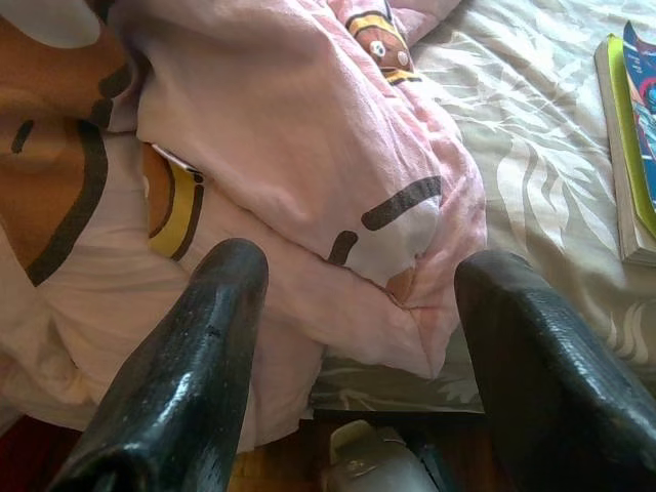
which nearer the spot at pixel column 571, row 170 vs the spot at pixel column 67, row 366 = spot at pixel column 67, row 366
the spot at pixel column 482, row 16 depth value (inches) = 14.5
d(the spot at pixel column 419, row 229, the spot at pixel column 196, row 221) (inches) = 4.4
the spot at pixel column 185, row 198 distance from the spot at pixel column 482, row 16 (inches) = 12.8
